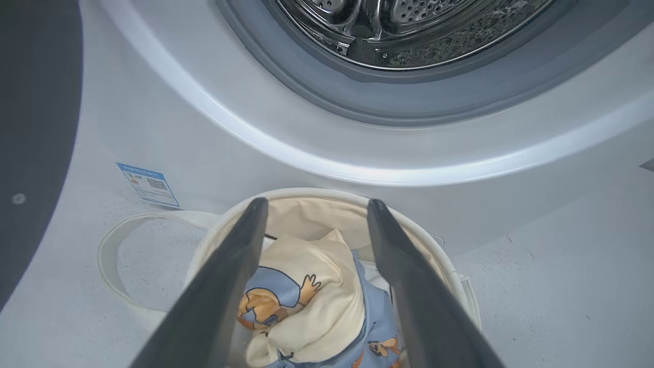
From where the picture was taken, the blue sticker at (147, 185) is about 41.8 centimetres away.
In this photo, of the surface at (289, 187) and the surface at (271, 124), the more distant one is the surface at (289, 187).
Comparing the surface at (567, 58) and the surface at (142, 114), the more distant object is the surface at (142, 114).
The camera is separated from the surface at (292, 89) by 24.5 centimetres.
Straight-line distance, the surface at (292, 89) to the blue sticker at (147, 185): 33.7 centimetres.
